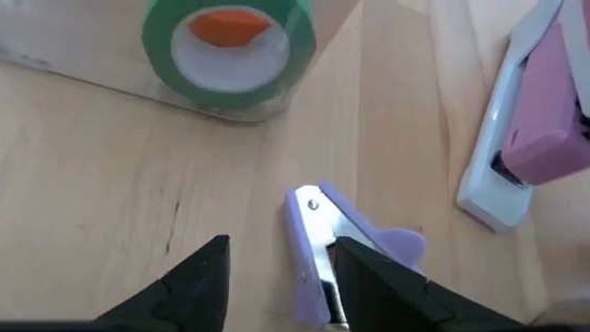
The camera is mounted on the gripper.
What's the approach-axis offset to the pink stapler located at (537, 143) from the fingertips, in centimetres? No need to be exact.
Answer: 4 centimetres.
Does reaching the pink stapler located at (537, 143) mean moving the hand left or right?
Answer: Right.
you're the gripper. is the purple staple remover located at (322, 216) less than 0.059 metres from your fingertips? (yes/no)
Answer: Yes.
